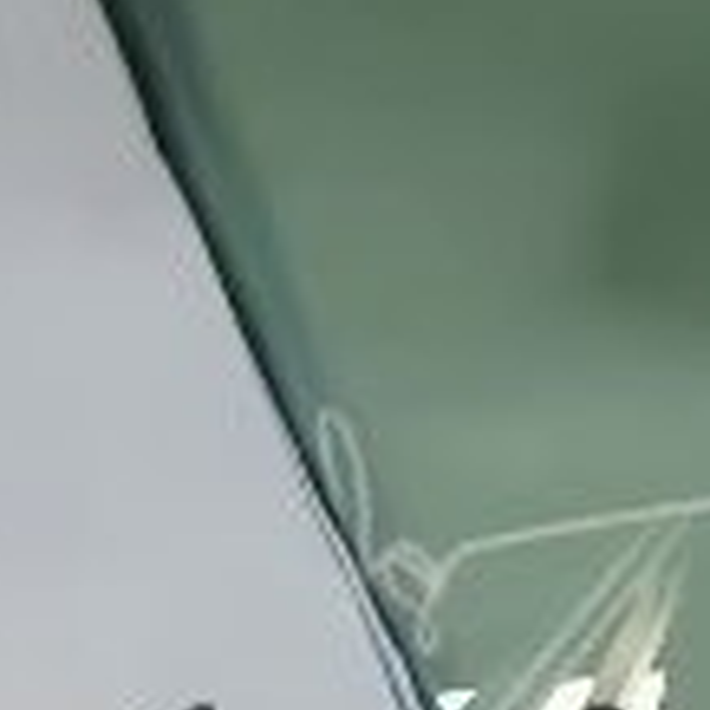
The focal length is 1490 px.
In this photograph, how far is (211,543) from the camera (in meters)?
0.27

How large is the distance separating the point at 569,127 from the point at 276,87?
0.04 metres

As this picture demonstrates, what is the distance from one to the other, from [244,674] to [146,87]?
11.4cm

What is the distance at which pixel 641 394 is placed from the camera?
0.20 meters

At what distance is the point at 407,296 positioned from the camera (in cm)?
21.8

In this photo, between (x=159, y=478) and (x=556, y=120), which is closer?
(x=556, y=120)

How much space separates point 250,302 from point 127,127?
3.3cm

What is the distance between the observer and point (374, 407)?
23.2cm

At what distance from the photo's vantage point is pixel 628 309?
199 millimetres

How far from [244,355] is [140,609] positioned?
0.231 feet

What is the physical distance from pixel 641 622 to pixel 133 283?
0.10 meters

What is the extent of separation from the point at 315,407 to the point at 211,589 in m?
0.06

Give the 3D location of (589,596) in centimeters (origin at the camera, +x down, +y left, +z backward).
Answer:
(3.7, -3.6, -22.4)

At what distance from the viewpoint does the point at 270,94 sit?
21.6cm

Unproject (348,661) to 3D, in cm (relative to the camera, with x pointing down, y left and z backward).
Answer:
(5.5, 0.1, -26.3)

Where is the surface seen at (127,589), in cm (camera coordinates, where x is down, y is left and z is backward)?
(4.5, 4.4, -28.6)

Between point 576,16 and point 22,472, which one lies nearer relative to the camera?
point 576,16

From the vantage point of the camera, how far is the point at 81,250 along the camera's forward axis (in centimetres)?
25.2

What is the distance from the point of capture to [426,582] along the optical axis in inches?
9.58

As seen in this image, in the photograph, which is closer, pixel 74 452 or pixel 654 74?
pixel 654 74

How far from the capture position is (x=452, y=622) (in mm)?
244
